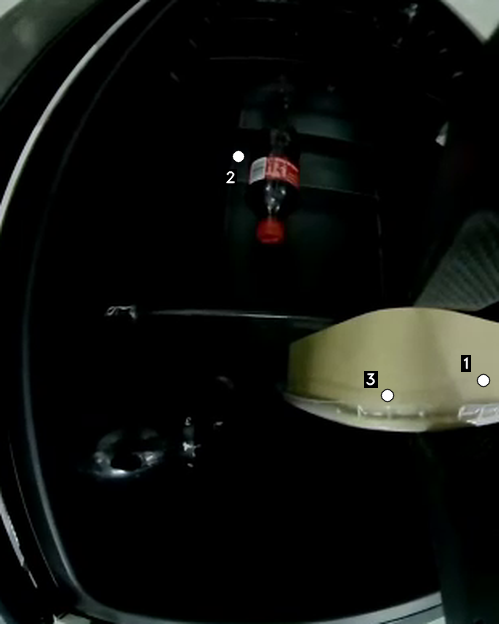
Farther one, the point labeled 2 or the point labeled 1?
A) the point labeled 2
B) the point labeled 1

A)

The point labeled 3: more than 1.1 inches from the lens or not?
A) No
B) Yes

B)

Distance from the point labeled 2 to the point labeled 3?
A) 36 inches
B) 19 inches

B)

